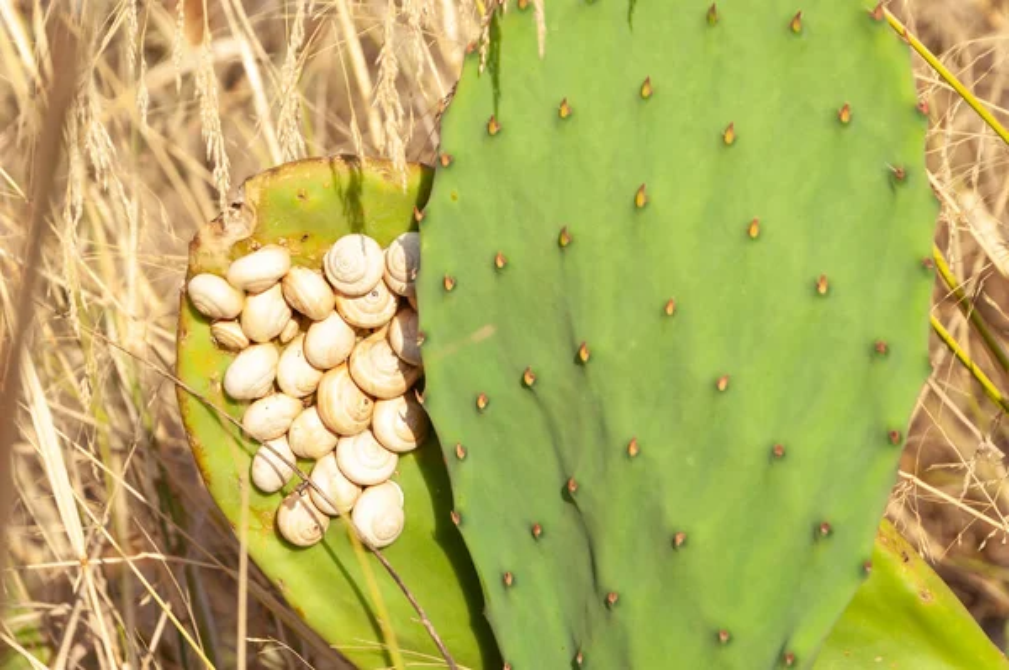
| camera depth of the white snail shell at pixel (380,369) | 52.1 cm |
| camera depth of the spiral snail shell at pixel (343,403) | 52.2 cm |
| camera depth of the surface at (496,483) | 50.8 cm |
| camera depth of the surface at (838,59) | 48.4 cm |
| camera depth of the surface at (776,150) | 48.6 cm |
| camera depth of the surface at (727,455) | 48.7 cm |
